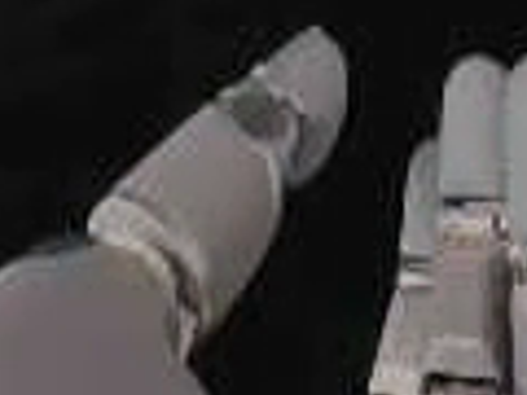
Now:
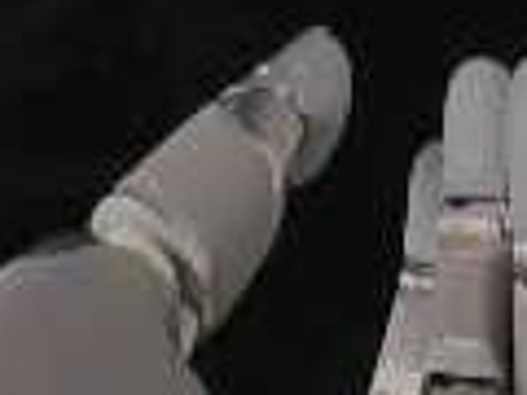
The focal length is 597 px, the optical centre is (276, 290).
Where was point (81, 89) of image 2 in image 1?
[81, 94]
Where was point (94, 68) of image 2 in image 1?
[94, 73]
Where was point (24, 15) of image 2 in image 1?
[26, 16]
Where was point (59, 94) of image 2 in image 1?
[59, 97]
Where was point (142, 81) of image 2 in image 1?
[142, 88]
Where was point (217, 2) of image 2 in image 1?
[217, 13]
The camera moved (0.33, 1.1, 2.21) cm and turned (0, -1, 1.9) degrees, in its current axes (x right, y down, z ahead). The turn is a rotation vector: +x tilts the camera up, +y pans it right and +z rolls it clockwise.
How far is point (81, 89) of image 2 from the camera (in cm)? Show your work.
In image 1: (81, 94)
Lens distortion: too large to triangulate
Depth ≈ 94.3 cm
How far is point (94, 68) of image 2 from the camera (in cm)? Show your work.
In image 1: (94, 73)
Lens distortion: too large to triangulate
Depth ≈ 94.8 cm
